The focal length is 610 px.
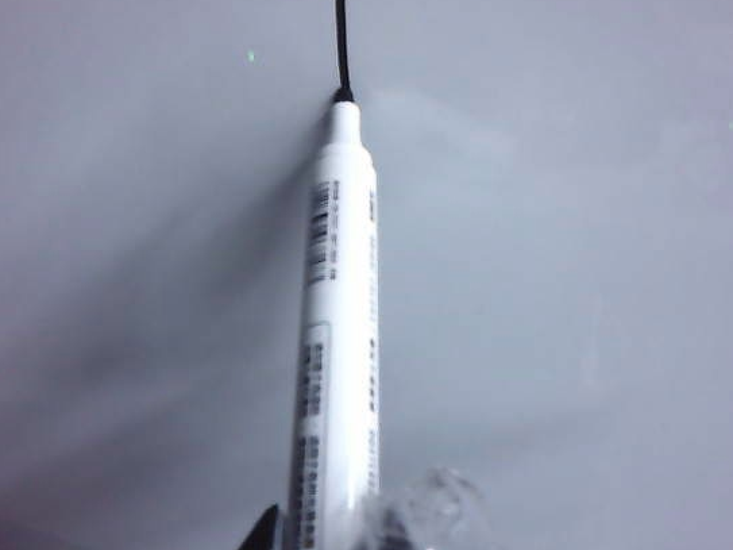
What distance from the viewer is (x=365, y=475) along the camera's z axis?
0.105m

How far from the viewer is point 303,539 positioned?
9.3 centimetres

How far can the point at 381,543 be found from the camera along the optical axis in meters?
0.086

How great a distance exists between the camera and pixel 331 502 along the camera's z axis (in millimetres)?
99

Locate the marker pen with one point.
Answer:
[338,338]

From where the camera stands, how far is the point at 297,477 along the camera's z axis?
0.333ft

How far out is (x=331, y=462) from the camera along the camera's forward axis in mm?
103

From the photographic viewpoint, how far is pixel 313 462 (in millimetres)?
102

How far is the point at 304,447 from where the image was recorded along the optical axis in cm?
10.4
